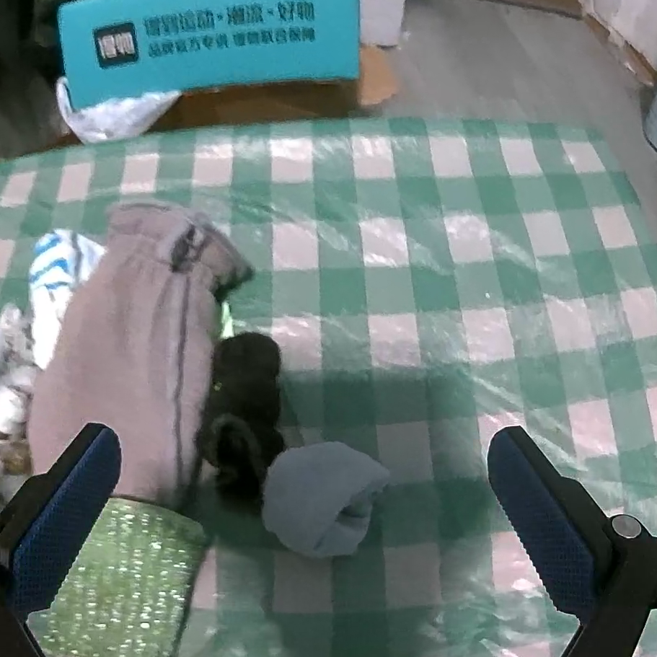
Is the width of the garment seen at (241, 439) shorter than 2 cm? Return JSON.
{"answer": false}
With respect to the grey cloth seen at (128, 368), is the pale blue cloth seen at (321, 492) on the right or the left as seen in the photo? Return JSON.
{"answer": "right"}
Toward the garment seen at (241, 439): must the grey cloth seen at (128, 368) shift left or right in the frame? Return JSON.
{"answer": "right"}
